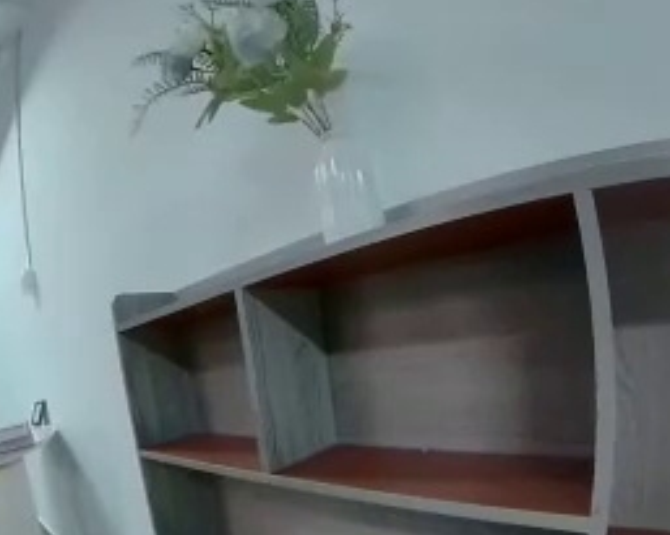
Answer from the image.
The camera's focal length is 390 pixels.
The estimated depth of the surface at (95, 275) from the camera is 93.9 cm.
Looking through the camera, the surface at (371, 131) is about 49.0 cm away.
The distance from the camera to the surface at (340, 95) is 51.9 cm.
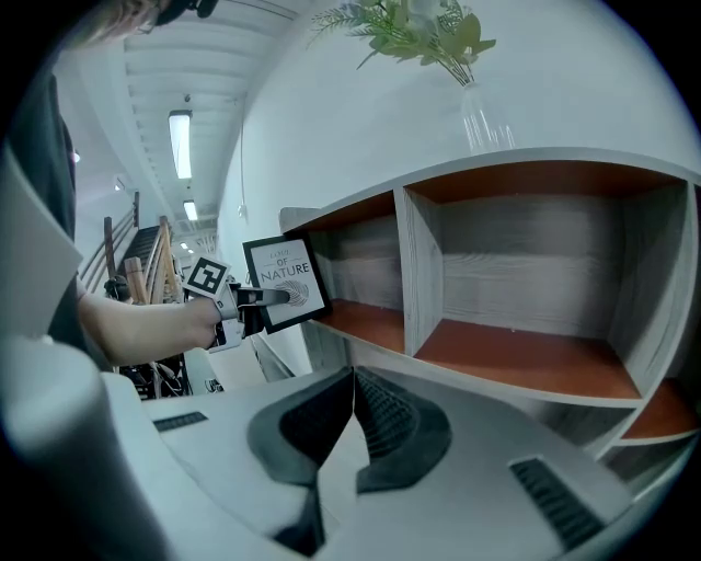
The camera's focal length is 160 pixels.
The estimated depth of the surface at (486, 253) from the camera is 21.0 cm.
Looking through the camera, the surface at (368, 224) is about 35.7 cm away.
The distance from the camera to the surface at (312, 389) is 7.9 cm.
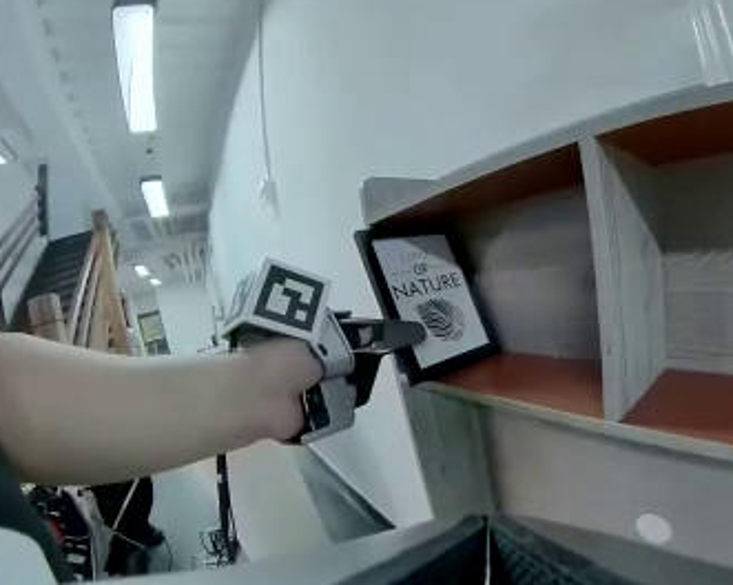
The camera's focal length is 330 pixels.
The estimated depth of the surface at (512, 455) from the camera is 46.0 cm.
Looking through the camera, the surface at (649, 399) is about 19.4 cm away.
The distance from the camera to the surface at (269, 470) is 101.2 cm.
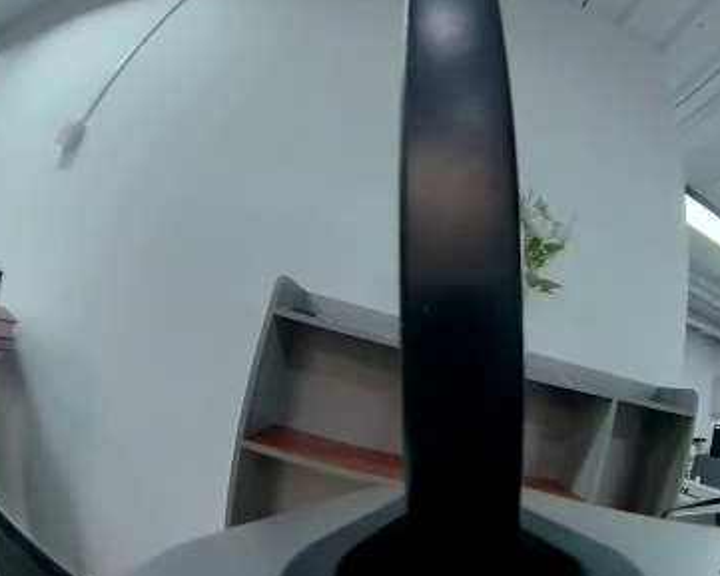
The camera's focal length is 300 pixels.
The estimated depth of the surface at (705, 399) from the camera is 216.1 cm.
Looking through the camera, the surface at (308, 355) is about 60.0 cm away.
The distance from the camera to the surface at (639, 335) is 52.2 cm.
